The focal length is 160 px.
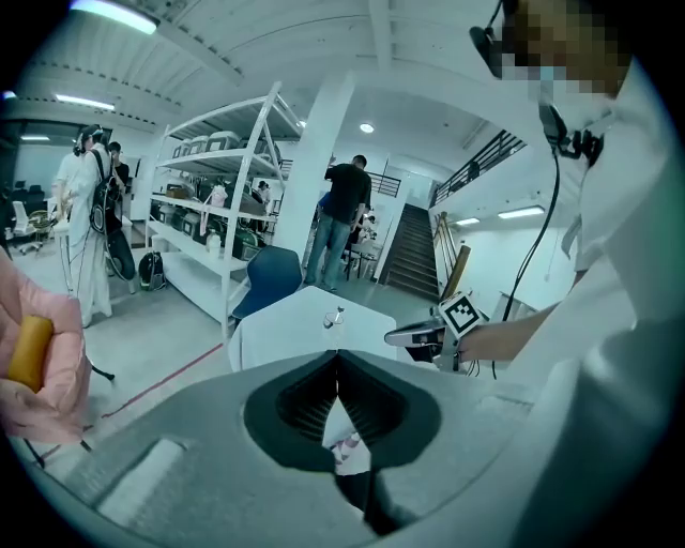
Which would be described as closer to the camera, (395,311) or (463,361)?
(463,361)

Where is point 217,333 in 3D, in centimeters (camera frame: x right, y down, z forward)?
(-112.4, 54.6, 120.2)

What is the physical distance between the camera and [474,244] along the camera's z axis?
3892 millimetres

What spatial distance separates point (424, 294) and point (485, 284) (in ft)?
5.79

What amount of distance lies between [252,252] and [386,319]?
1.26 m

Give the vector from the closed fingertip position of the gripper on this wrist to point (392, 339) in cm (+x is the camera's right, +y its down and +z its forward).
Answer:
(9.5, 8.5, 20.4)

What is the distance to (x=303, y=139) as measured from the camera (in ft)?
3.82

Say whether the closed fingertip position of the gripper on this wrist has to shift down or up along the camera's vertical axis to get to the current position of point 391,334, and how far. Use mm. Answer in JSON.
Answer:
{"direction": "down", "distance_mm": 76}

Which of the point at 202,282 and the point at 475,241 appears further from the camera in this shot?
the point at 475,241

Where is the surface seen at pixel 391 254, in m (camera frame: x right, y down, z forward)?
(0.962, -0.373, 3.101)

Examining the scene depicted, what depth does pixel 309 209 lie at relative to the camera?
4.656 feet

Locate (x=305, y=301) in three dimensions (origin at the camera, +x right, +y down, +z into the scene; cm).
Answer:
(-21.4, 16.4, 91.8)

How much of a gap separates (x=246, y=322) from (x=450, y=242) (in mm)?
4225

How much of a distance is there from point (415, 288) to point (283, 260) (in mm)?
2924

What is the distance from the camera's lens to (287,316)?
734 mm

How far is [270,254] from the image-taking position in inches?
49.84

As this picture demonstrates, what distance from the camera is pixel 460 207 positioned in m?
3.76

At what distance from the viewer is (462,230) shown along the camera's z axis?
15.148 ft

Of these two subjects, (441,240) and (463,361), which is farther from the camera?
(441,240)

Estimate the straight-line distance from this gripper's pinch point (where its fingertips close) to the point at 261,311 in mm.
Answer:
702

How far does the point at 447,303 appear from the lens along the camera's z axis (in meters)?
0.27

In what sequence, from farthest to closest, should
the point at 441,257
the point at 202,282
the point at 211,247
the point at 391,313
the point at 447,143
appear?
the point at 447,143
the point at 441,257
the point at 391,313
the point at 202,282
the point at 211,247

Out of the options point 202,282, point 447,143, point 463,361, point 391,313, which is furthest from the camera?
point 447,143

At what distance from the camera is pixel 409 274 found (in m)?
3.50

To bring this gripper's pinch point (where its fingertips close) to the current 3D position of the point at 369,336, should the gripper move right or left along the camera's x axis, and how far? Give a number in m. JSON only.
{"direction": "right", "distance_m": 0.129}

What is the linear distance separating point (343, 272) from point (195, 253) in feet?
8.29

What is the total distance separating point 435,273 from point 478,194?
2127 millimetres
